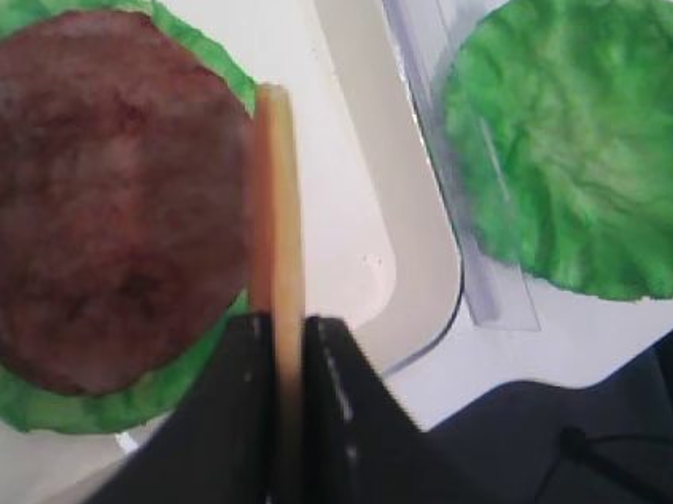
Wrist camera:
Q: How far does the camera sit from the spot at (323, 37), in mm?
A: roughly 263 mm
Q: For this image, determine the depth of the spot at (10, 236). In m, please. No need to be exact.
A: roughly 0.16 m
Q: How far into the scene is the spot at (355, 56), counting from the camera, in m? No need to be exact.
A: roughly 0.26 m
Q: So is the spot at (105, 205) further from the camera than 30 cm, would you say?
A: no
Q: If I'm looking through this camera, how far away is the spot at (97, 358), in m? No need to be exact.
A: roughly 0.17 m
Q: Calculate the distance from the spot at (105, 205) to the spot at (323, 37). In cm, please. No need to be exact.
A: roughly 12 cm
